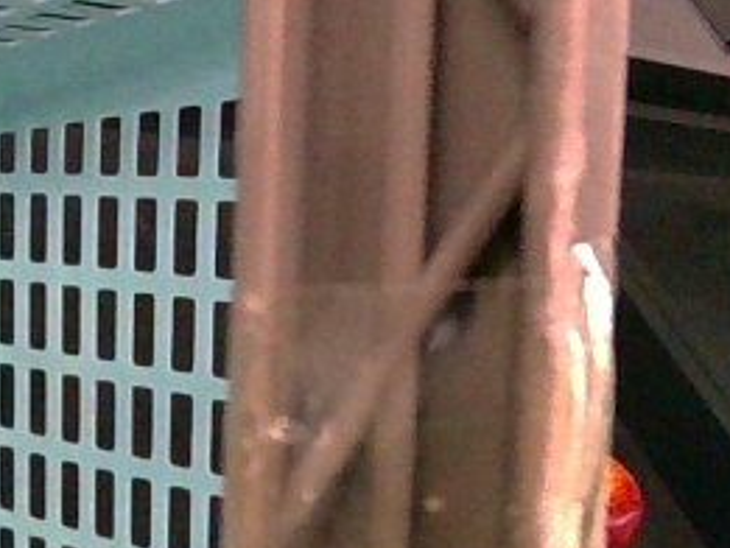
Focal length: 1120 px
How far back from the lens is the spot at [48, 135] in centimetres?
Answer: 32.3
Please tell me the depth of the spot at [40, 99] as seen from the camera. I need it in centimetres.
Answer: 31.3
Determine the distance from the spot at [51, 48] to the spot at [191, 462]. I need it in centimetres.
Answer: 12.0
